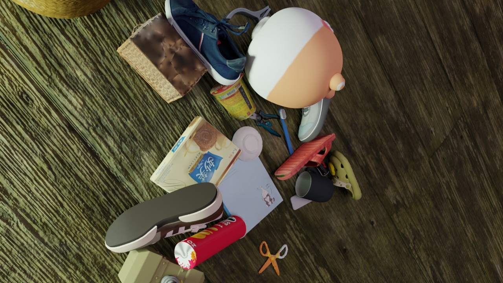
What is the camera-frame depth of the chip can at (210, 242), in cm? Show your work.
Edges: (176, 261), (242, 219)
Physical span across the view ≈ 20.1 cm
Span in pixels = √((242 - 176)² + (261 - 219)²) = 78 px
Focal length ≈ 360 px
Depth = focal length · physical span / span in pixels = 360 · 20.1 / 78 = 92.8 cm
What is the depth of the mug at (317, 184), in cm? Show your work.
Edges: (296, 181), (333, 191)
Physical span across the view ≈ 12.5 cm
Span in pixels = √((333 - 296)² + (191 - 181)²) = 38 px
Depth = focal length · physical span / span in pixels = 360 · 12.5 / 38 = 118.4 cm
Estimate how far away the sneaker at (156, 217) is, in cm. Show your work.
Edges: (105, 237), (222, 199)
Physical span across the view ≈ 30.2 cm
Span in pixels = √((222 - 105)² + (237 - 199)²) = 123 px
Depth = focal length · physical span / span in pixels = 360 · 30.2 / 123 = 88.4 cm
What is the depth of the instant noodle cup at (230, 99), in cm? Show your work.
Edges: (225, 85), (241, 120)
Physical span across the view ≈ 10.9 cm
Span in pixels = √((241 - 225)² + (120 - 85)²) = 38 px
Depth = focal length · physical span / span in pixels = 360 · 10.9 / 38 = 103.3 cm
